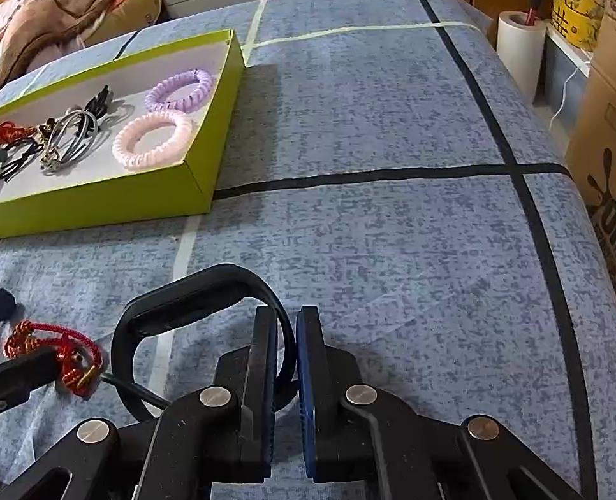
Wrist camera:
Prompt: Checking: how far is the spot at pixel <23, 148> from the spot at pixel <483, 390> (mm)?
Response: Roughly 370 mm.

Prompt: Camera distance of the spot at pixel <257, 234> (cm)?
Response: Roughly 17.1 cm.

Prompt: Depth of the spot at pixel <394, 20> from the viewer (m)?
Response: Roughly 0.276 m.

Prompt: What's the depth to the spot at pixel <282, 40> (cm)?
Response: Roughly 28.2 cm.

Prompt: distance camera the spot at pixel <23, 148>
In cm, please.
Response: Roughly 27.0 cm.

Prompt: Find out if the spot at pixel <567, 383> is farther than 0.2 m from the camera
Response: No.

